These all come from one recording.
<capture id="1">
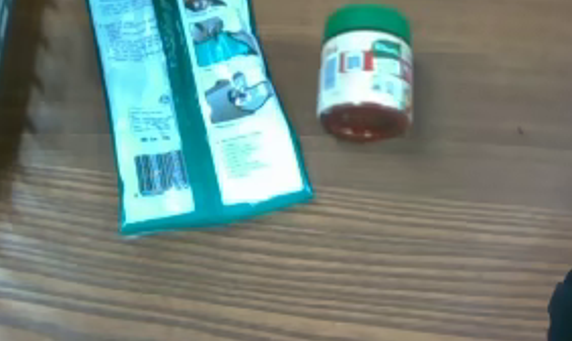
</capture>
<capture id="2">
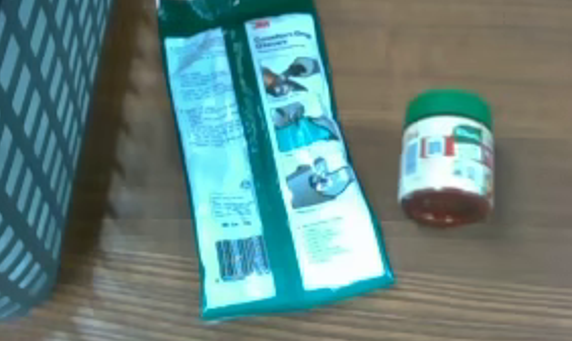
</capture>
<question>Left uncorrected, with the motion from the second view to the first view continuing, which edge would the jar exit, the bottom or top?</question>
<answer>Top.</answer>
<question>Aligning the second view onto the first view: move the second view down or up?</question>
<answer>Up.</answer>
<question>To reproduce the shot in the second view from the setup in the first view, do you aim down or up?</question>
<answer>Up.</answer>
